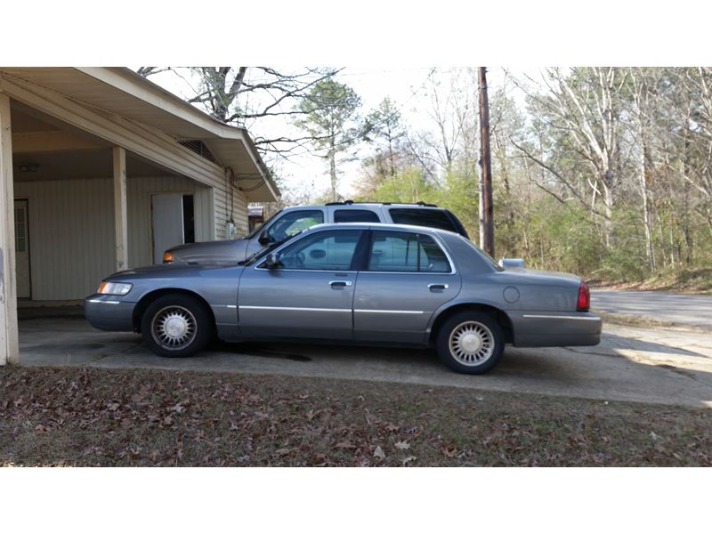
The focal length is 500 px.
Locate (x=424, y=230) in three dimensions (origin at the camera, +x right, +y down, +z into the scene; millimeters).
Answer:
(756, -400, 5547)

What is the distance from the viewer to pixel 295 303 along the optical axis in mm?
5379

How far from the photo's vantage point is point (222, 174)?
40.3 ft

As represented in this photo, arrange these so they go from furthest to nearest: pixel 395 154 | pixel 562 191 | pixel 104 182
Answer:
pixel 395 154 → pixel 562 191 → pixel 104 182

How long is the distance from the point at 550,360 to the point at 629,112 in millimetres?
19257

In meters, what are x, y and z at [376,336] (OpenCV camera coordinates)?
(0.21, 0.75, 5.36)

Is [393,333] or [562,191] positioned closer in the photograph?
[393,333]

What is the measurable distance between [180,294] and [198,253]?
1704mm

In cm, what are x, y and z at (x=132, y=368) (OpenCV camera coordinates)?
(-227, 103, 507)

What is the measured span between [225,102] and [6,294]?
15886 millimetres

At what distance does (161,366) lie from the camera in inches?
206

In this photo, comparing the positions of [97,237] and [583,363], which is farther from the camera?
[97,237]

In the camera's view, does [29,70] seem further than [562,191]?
No

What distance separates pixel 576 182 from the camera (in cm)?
2981

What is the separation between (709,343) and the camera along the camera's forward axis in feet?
26.2

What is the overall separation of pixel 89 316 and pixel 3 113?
90.2 inches

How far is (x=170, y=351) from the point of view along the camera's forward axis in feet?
18.2

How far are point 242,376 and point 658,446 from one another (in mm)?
3638

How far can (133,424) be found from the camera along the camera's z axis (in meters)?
4.09

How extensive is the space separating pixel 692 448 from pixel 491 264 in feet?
7.97

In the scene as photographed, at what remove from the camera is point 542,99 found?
24859 millimetres

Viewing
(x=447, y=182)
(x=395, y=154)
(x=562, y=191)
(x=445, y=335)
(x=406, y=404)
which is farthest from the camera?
(x=395, y=154)

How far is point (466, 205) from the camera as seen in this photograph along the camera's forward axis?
22156 millimetres
